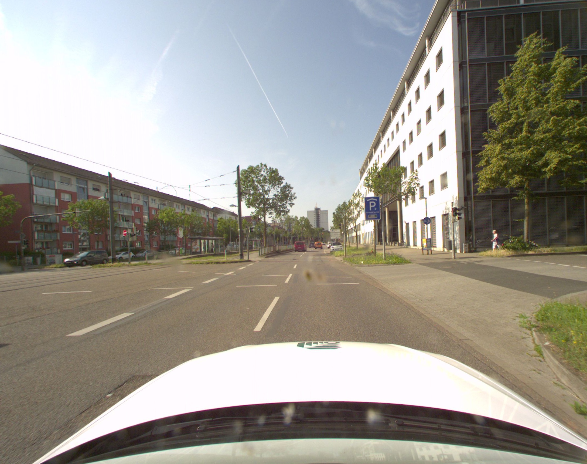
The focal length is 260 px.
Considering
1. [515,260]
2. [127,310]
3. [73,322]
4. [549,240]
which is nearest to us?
[73,322]

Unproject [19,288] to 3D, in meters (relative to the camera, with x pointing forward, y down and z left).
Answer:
(10.81, 2.14, 10.35)

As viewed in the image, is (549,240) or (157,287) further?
(549,240)

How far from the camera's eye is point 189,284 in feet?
35.2

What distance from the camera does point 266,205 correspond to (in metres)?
37.9

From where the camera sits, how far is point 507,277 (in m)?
8.43

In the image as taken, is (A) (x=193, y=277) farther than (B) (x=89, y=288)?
Yes

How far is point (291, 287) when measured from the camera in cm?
909

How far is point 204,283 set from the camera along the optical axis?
423 inches

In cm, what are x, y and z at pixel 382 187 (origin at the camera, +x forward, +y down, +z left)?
(2238, -379, -780)

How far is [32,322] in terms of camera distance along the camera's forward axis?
5799 mm

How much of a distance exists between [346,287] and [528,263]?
965cm

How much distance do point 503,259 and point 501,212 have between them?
736 cm

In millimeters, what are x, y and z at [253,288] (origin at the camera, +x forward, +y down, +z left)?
(9311, 1977, 1380)

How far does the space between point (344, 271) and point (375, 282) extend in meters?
4.19

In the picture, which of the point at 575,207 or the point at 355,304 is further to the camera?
the point at 575,207

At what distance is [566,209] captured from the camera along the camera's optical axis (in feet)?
59.1

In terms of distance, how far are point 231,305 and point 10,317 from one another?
15.6 feet

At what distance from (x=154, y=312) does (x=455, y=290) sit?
7.98 m

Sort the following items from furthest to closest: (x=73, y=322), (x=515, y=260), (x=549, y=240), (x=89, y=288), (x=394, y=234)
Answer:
1. (x=394, y=234)
2. (x=549, y=240)
3. (x=515, y=260)
4. (x=89, y=288)
5. (x=73, y=322)

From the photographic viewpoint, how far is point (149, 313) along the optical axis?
621 cm

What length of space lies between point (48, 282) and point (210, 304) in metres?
10.2

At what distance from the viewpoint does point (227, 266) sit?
19.5m
